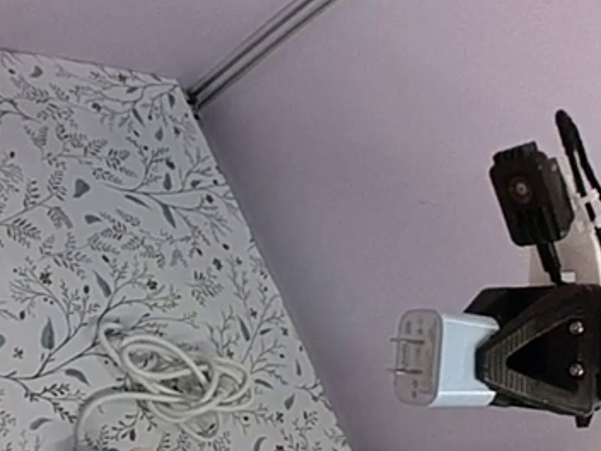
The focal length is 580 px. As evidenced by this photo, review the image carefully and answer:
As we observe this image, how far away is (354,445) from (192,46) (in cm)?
64.8

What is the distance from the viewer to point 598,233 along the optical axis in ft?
1.01

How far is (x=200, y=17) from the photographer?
76.9 cm

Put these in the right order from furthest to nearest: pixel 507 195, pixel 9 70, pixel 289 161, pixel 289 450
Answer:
1. pixel 289 161
2. pixel 289 450
3. pixel 9 70
4. pixel 507 195

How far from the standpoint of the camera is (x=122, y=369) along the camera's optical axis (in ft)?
1.76

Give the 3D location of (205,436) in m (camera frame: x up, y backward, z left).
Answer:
(-0.222, -0.579, 0.098)

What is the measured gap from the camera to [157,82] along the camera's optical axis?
2.764ft

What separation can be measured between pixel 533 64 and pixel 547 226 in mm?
490

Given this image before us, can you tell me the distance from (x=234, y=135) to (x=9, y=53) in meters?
0.40

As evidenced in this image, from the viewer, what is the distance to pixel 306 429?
2.366ft

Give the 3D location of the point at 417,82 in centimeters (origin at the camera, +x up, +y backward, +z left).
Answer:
(19.7, -78.1, -16.2)

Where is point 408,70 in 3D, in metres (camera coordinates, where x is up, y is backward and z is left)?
(0.215, -0.786, -0.152)

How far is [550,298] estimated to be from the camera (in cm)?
26.8

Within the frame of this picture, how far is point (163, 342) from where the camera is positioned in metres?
0.58

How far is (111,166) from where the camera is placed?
67.1 centimetres

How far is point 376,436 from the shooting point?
832 millimetres

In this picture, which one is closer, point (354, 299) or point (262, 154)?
point (354, 299)

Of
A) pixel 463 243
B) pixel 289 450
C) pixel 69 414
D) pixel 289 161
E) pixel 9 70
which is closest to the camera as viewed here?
pixel 69 414

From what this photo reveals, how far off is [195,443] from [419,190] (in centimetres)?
44.5

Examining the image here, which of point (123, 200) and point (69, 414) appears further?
point (123, 200)

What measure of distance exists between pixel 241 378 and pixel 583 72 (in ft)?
1.88

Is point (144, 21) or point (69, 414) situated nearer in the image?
point (69, 414)

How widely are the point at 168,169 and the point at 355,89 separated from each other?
0.29 m
